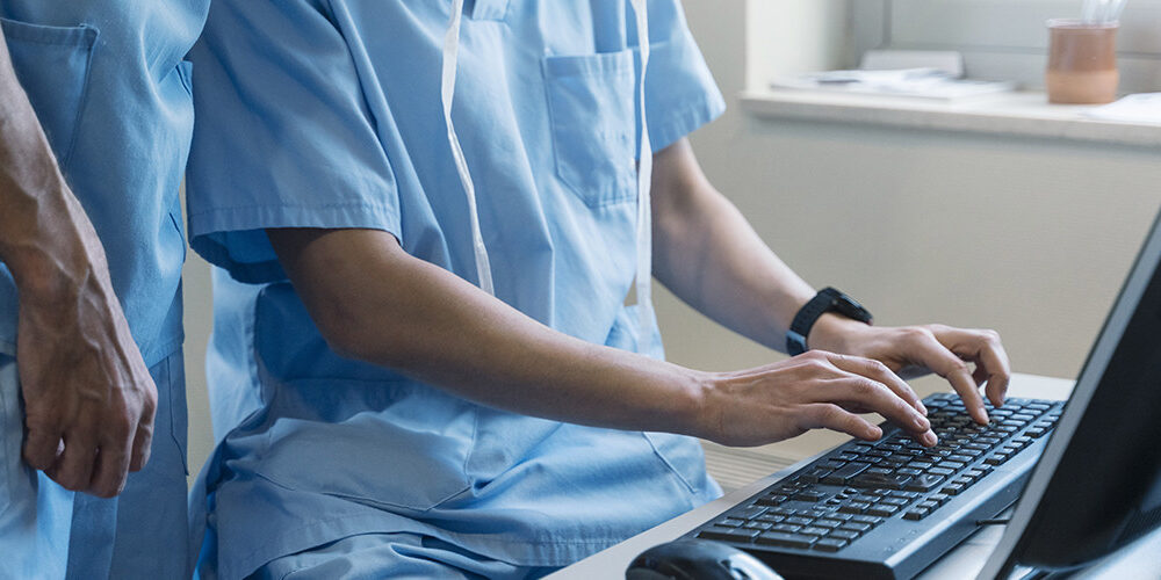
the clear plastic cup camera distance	2.16 meters
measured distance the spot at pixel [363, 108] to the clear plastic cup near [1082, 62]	1.01 meters
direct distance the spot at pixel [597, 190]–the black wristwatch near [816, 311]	0.20 meters
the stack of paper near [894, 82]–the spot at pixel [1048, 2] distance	0.21 meters
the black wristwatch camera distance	1.61 meters
